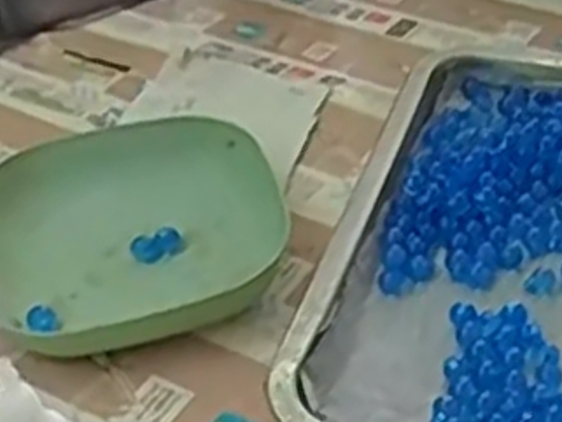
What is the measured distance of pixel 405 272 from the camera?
0.51 metres

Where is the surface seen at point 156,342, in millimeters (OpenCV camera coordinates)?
(-56, 59, 497)

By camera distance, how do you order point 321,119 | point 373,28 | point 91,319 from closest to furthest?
1. point 91,319
2. point 321,119
3. point 373,28

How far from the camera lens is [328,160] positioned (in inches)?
23.46

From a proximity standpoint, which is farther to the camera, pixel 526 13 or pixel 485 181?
pixel 526 13

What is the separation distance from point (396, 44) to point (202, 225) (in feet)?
0.74

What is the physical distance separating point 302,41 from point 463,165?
0.635ft

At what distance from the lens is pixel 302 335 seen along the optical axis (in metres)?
0.47

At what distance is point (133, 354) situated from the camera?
491 millimetres

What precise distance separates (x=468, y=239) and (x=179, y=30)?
280 mm

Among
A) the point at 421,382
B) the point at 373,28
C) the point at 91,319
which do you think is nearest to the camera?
the point at 421,382

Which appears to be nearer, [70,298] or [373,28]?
[70,298]

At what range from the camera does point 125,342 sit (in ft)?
1.62

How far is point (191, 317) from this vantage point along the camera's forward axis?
0.50m

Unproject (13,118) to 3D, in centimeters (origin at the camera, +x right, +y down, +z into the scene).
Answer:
(-15.2, -5.3, 64.1)

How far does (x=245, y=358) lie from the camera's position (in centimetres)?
48.4

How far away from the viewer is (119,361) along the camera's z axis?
48.9 centimetres

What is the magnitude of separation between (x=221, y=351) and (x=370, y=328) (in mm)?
67

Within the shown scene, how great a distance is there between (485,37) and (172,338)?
32.4cm

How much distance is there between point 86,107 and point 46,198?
10.9 centimetres

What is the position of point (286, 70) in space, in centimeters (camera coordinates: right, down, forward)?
(0.4, -8.6, 67.0)

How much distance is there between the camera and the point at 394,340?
486mm

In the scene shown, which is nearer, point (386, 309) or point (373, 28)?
point (386, 309)
